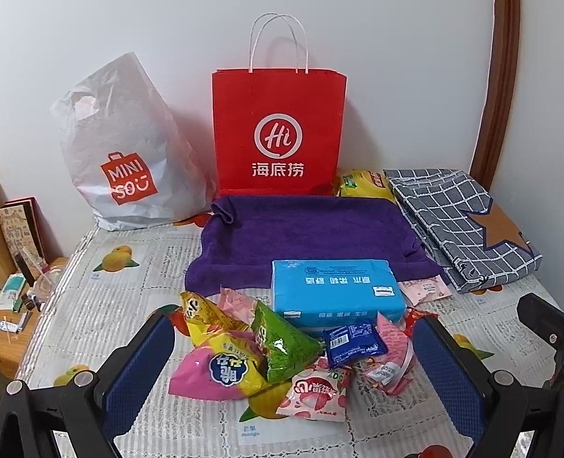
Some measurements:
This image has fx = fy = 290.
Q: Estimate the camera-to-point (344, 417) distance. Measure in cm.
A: 23.7
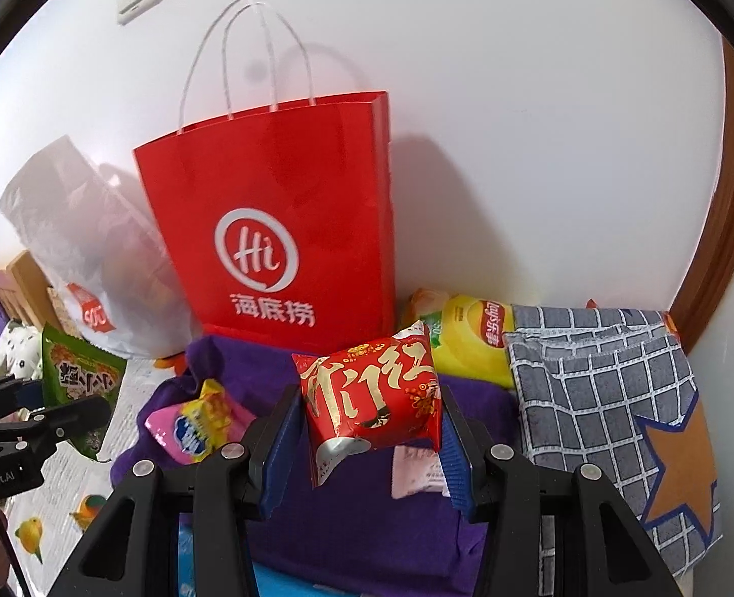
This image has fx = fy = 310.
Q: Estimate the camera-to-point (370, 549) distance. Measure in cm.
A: 18.9
